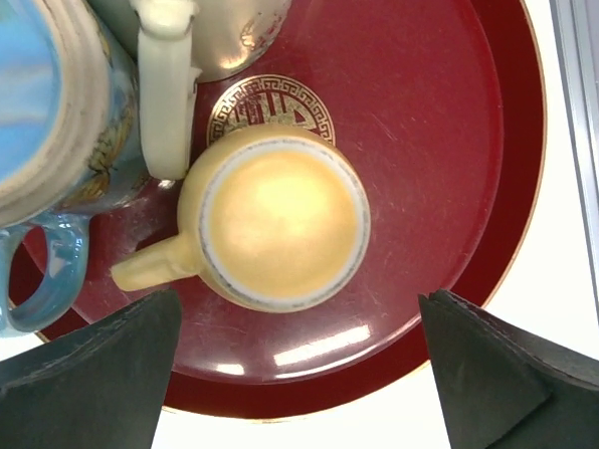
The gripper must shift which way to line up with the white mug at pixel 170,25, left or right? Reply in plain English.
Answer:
It's left for the white mug at pixel 170,25.
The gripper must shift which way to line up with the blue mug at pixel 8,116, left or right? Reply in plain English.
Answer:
It's left for the blue mug at pixel 8,116.
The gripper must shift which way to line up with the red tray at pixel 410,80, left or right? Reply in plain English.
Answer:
It's right for the red tray.
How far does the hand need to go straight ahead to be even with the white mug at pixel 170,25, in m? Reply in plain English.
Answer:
Roughly 0.051 m.
